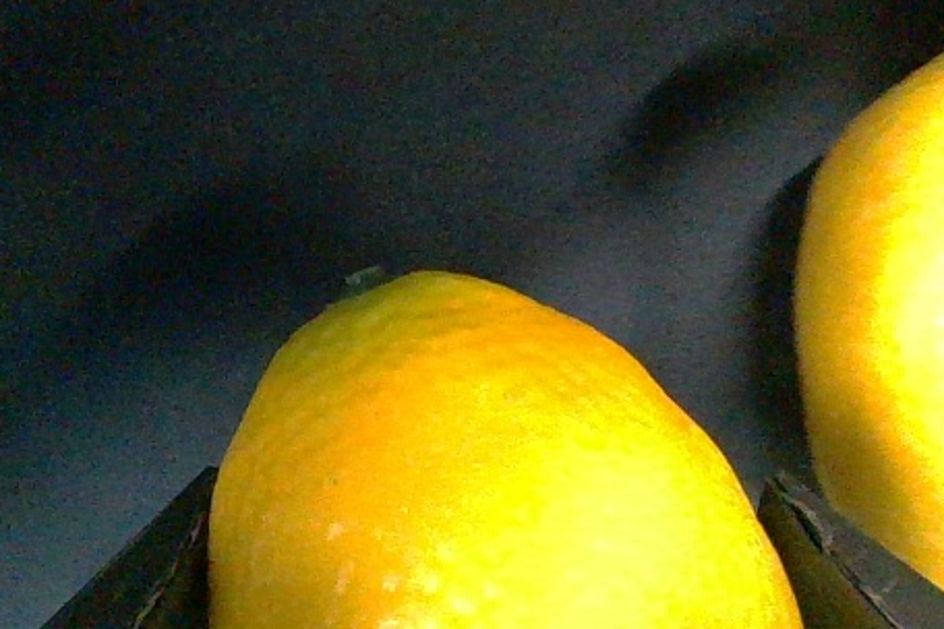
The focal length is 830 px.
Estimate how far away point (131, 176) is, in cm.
13.8
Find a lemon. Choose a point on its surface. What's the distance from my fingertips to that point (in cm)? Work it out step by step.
Where the fingertips would meet: pixel (498, 503), depth: about 10.0 cm
Lemon: pixel (499, 586), depth: about 6.6 cm
Ahead = object depth - fingertip depth = 6.6 - 10.0 = -3.4 cm
Right of the fingertips: about -0.3 cm
Down from the fingertips: about -0.1 cm
Total distance = sqrt(ahead^2 + right^2 + down^2) = sqrt((-3.4)^2 + (-0.3)^2 + (-0.1)^2) = 3.4 cm
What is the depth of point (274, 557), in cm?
7.3
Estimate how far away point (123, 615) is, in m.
0.072
